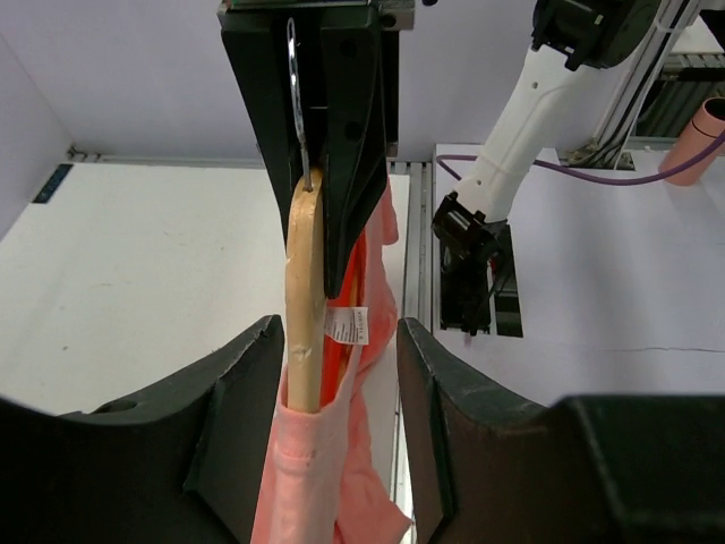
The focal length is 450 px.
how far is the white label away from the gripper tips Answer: about 112 millimeters
